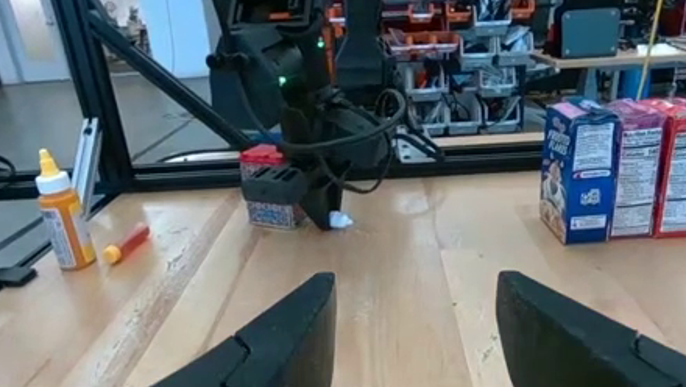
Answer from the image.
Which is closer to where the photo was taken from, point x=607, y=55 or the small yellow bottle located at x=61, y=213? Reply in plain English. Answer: Weighing point x=607, y=55 against the small yellow bottle located at x=61, y=213 for camera distance, the nearer is the small yellow bottle located at x=61, y=213.
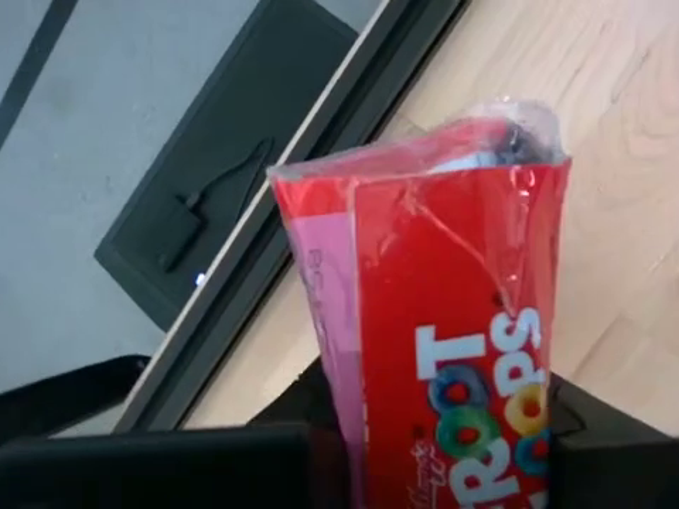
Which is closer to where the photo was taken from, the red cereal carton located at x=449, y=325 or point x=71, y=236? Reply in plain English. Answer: Weighing the red cereal carton located at x=449, y=325 against point x=71, y=236 for camera distance, the nearer is the red cereal carton located at x=449, y=325.
